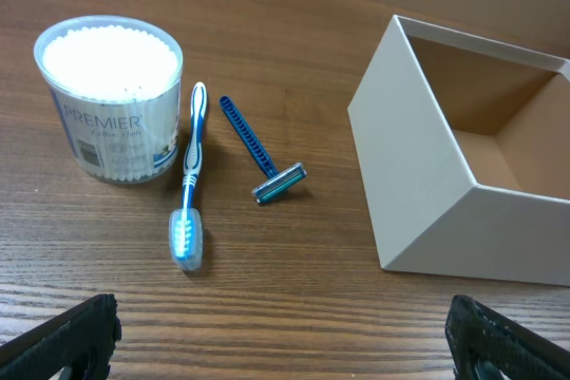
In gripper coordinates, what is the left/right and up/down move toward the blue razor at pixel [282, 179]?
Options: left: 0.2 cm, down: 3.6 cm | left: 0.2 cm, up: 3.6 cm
left: 0.2 cm, down: 3.6 cm
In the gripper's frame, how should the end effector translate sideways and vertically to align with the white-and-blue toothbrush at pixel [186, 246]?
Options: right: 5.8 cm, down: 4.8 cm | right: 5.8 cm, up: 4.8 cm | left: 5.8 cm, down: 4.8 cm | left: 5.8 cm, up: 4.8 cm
left: 5.8 cm, down: 4.8 cm
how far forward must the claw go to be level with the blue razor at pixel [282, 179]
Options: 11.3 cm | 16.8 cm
16.8 cm
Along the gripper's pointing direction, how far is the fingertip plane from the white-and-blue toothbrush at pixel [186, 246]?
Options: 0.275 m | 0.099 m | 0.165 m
0.099 m
